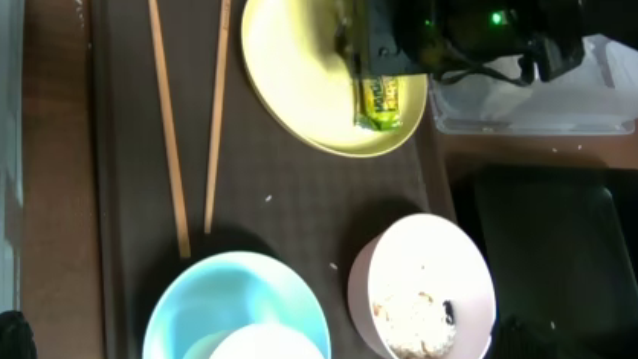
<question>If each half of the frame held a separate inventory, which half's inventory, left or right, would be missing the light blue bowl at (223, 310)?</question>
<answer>right</answer>
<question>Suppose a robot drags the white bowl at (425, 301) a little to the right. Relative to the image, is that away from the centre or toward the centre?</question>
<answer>away from the centre</answer>
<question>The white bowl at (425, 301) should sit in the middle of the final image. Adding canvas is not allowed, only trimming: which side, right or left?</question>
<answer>left</answer>
